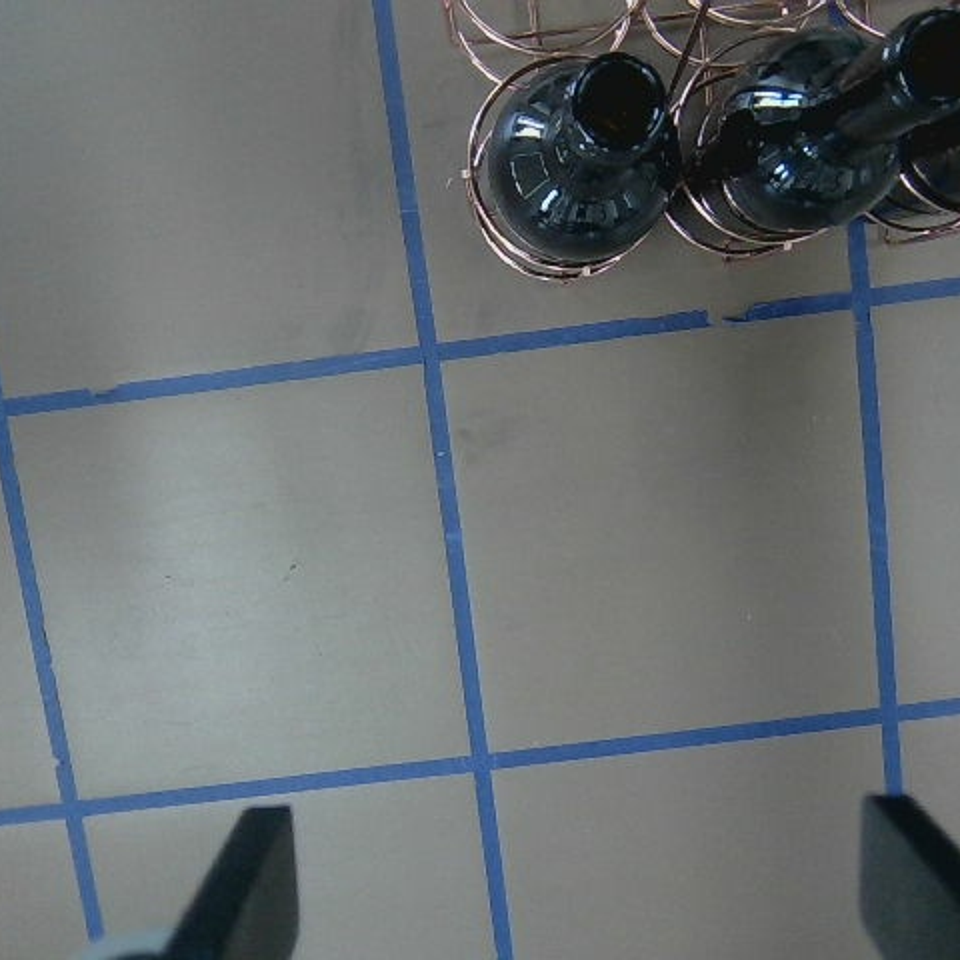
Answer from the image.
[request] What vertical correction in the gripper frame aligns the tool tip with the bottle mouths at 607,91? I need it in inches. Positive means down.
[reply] -6.6
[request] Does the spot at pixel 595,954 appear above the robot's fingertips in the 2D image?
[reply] no
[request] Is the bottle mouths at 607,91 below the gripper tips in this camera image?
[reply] no
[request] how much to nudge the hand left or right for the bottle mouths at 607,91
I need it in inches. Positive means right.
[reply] +0.8
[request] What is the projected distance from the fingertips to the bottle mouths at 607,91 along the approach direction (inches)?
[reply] 5.7
